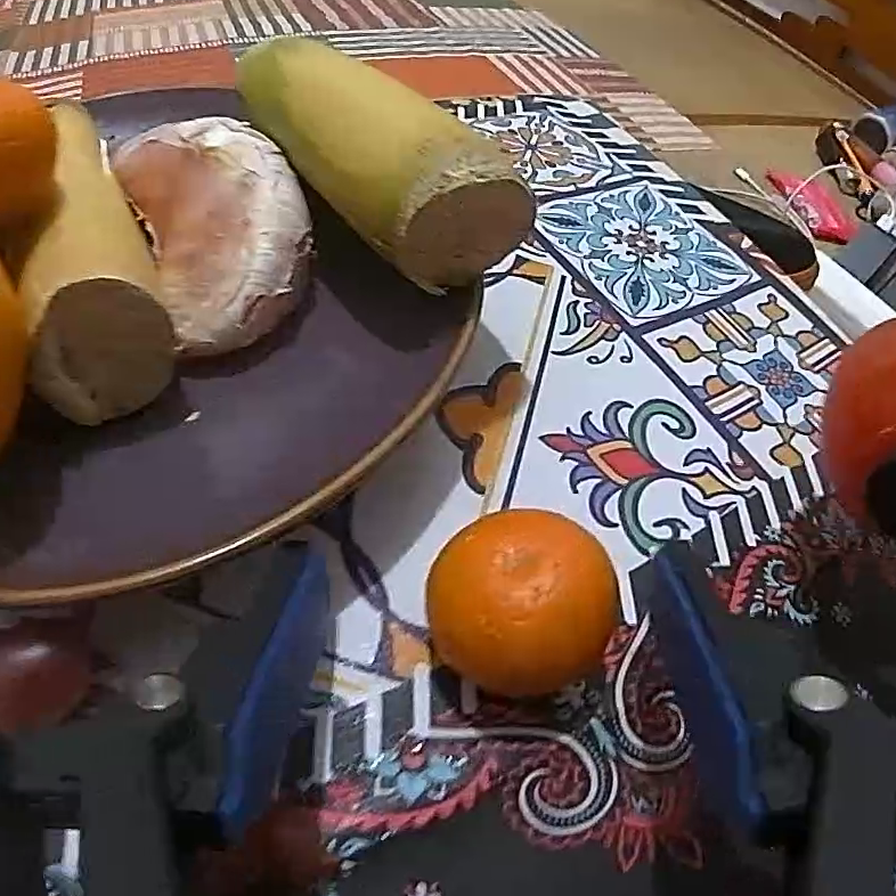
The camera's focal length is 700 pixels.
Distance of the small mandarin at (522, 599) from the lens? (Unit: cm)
Approximately 10.9 centimetres.
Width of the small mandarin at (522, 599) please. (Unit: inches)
Approximately 1.3 inches.
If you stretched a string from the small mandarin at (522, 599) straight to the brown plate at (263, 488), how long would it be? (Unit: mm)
Approximately 52 millimetres.
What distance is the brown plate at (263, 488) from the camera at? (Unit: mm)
Approximately 124 millimetres.
